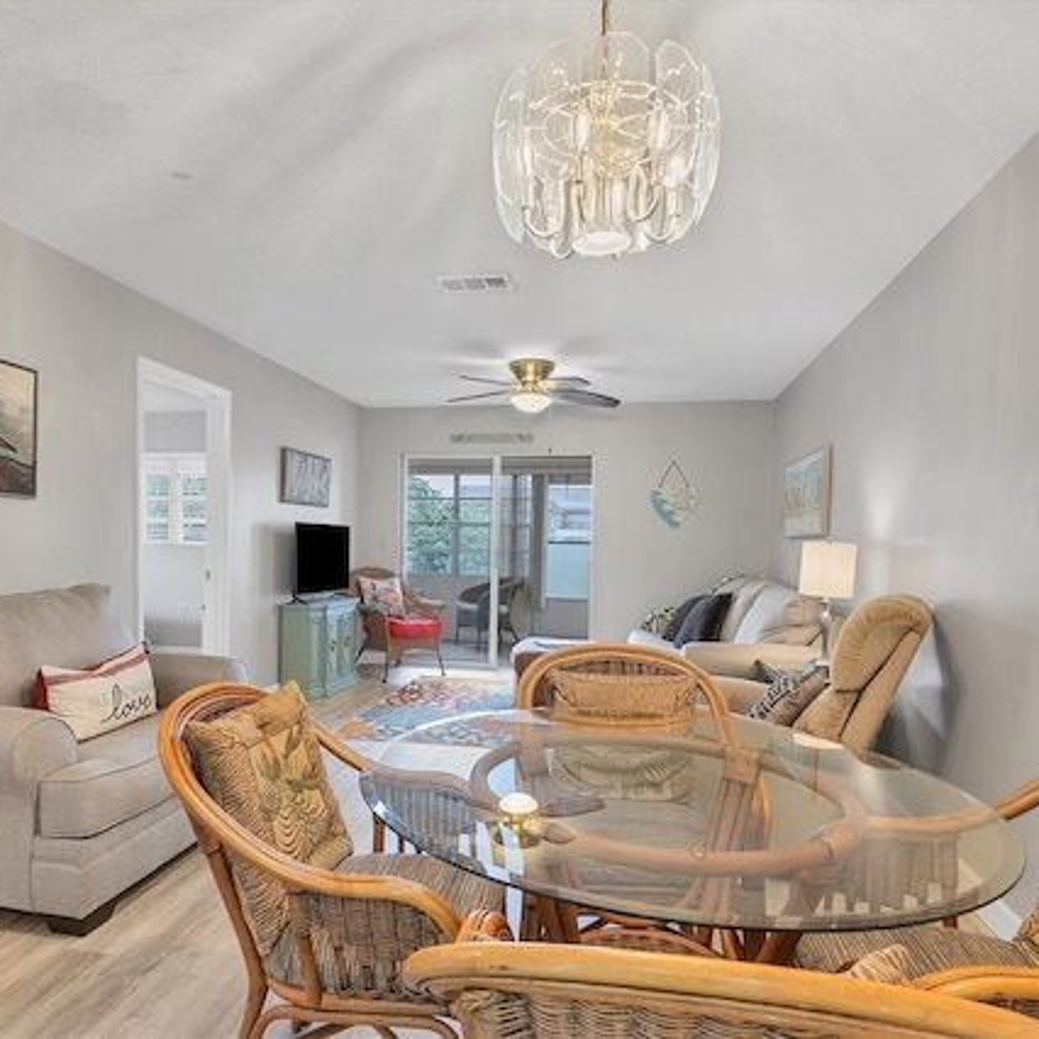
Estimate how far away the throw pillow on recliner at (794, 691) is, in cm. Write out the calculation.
Edge pixels: (820, 663), (767, 722)
Real span ~ 30.5 cm
Span in pixels = sqrt((820 - 767)**2 + (722 - 663)**2) = 79 px
Focal length ~ 810 px
Distance = focal length * real span / span in pixels = 810 * 30.5 / 79 = 312.7 cm
